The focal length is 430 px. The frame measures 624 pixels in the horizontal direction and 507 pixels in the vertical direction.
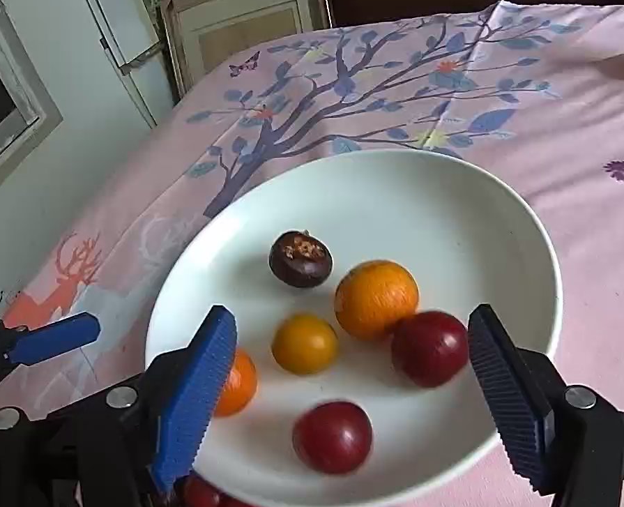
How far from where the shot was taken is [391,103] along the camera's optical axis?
435 millimetres

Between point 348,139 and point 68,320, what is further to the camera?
point 348,139

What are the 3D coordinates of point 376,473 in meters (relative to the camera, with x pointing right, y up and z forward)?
(0.028, -0.107, 0.186)

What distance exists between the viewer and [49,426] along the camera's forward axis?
0.075 metres

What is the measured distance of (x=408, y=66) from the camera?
47.7cm

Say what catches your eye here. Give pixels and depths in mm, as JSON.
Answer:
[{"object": "white plate", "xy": [505, 216], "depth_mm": 244}]

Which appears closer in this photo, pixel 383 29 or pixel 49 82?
pixel 383 29

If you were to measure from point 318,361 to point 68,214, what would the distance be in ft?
4.251

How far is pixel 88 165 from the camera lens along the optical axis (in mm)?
1286

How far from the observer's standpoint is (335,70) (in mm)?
534

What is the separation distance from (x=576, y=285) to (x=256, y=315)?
0.691 feet

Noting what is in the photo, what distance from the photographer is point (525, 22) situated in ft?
1.512

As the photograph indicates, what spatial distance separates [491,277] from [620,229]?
10.3cm

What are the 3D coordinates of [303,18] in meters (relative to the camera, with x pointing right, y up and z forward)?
(-0.037, 0.692, 1.139)

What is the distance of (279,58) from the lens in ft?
2.016

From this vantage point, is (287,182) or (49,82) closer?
(287,182)

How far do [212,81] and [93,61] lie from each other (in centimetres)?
88.4

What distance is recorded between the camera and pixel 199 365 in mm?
96
